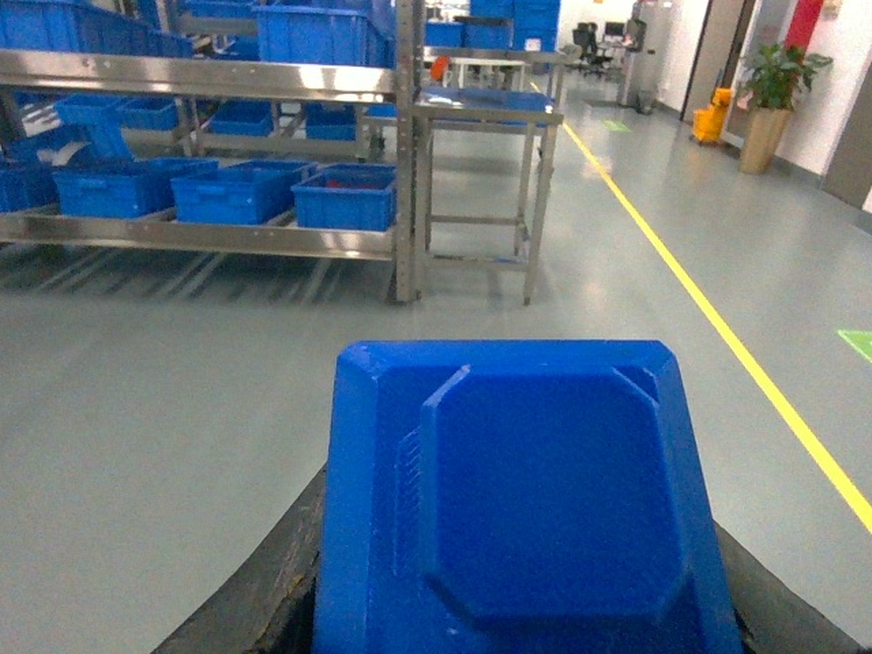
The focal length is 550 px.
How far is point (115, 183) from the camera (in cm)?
203.1
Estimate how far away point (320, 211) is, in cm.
200.0
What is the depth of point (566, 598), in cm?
6.1
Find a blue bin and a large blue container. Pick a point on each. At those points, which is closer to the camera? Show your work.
Blue bin: at (349, 196), depth ~ 196.9 cm
Large blue container: at (515, 504), depth ~ 6.3 cm
Compare the depths: 6.3 < 196.9
Answer: large blue container
